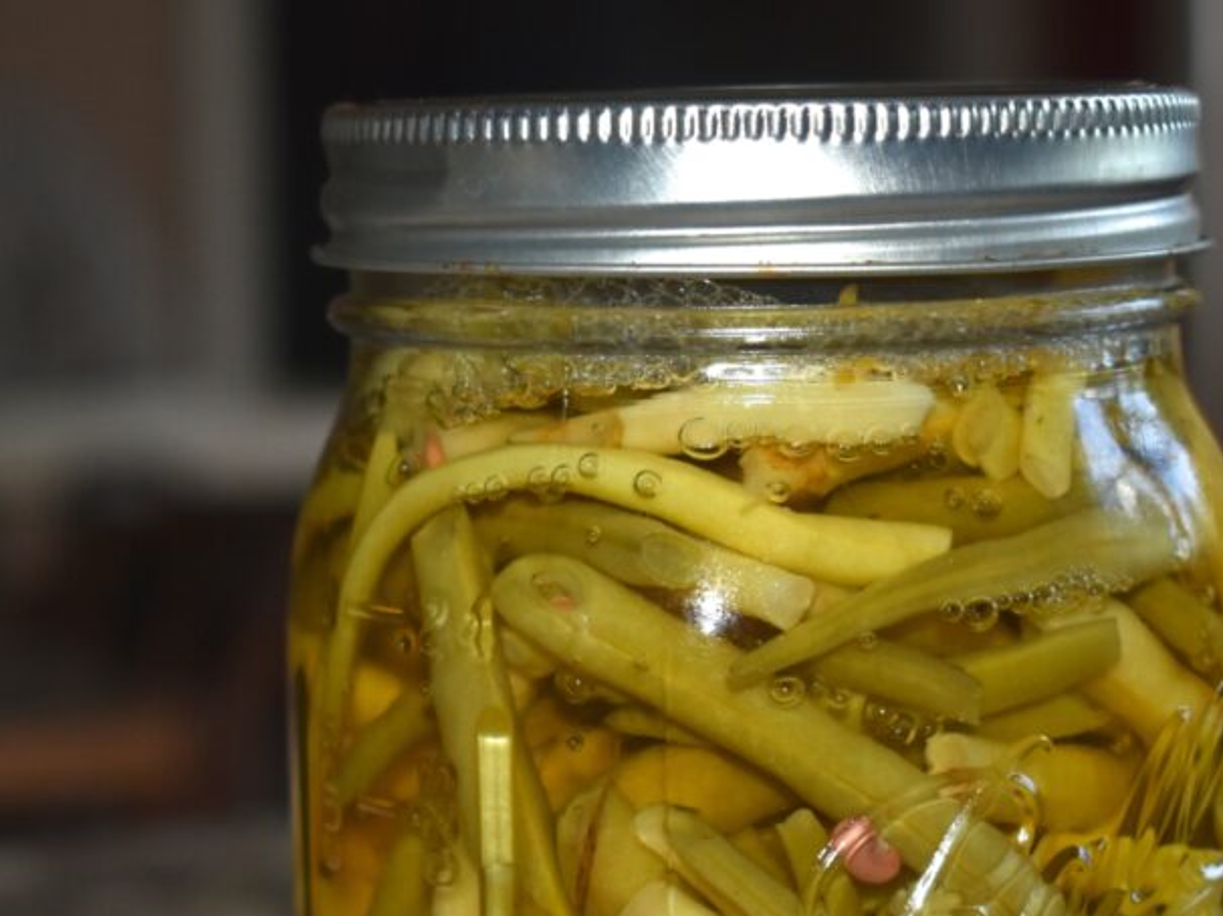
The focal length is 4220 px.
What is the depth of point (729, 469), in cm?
42.7
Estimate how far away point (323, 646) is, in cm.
46.0
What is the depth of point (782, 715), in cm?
42.6
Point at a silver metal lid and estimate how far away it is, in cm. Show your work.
Location: (759, 184)
Opposite edges: (323, 190), (1195, 166)
Size in pixels = √((1195 − 323)² + (190 − 166)²) = 872 px
Physical size ≈ 8.8 cm
Depth = focal length × physical size ÷ size in pixels = 4220 × 8.8 ÷ 872 = 42.6 cm
